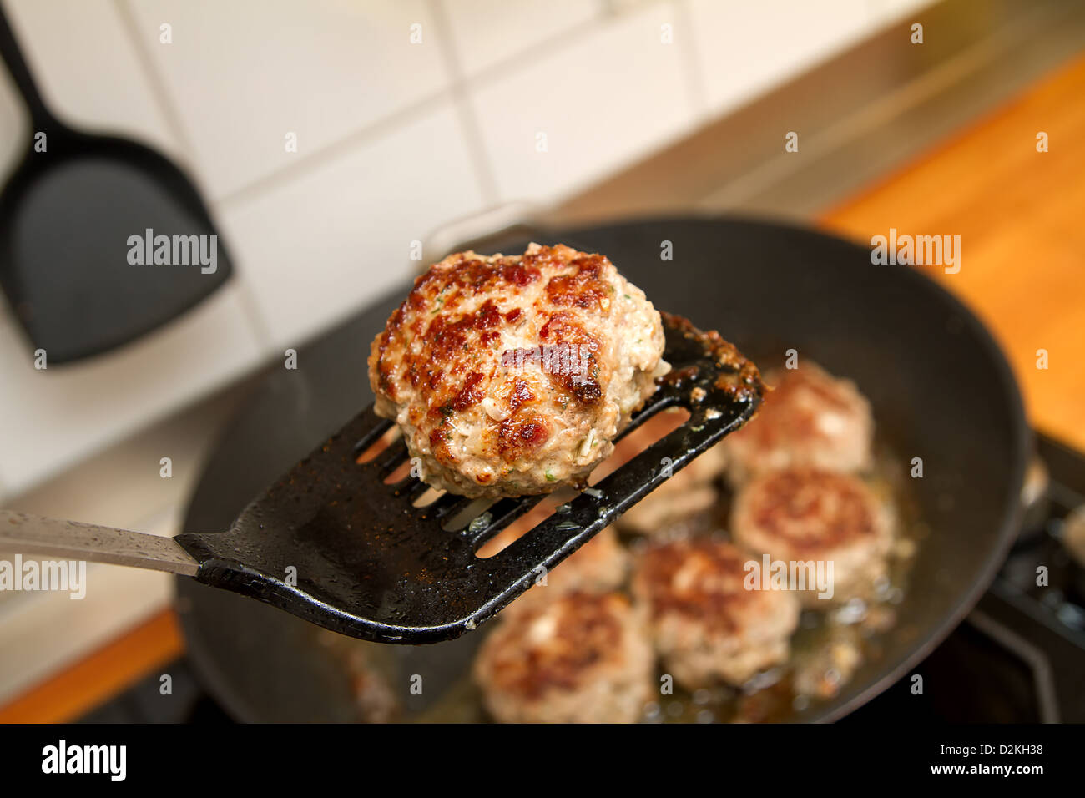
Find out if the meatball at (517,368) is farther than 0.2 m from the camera yes
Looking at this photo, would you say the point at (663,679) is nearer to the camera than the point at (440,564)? no
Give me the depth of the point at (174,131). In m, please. Maybe 0.480 m.
